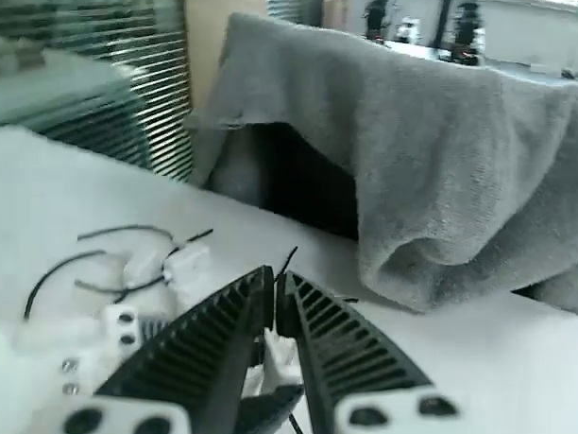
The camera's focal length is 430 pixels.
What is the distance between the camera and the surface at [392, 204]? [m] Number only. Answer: 0.395
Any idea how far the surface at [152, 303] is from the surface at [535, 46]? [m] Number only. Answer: 2.099
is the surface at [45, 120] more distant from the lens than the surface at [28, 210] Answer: Yes.
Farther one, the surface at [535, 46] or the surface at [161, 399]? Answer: surface at [535, 46]
